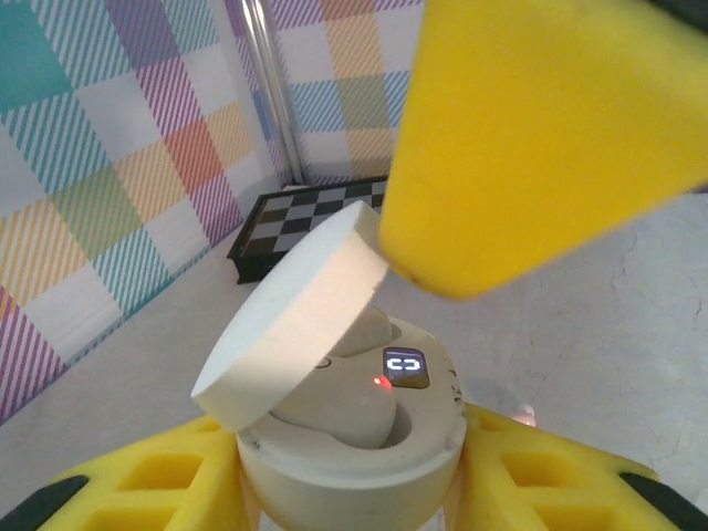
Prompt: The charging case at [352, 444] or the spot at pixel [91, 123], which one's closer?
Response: The charging case at [352, 444]

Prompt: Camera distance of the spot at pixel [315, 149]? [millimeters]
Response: About 831 mm

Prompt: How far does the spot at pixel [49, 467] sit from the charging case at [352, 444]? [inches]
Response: About 16.8 in

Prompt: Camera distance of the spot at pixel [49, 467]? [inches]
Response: About 14.7 in

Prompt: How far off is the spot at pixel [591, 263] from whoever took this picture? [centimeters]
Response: About 45.9 cm

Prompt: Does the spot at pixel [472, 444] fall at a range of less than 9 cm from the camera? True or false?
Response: True

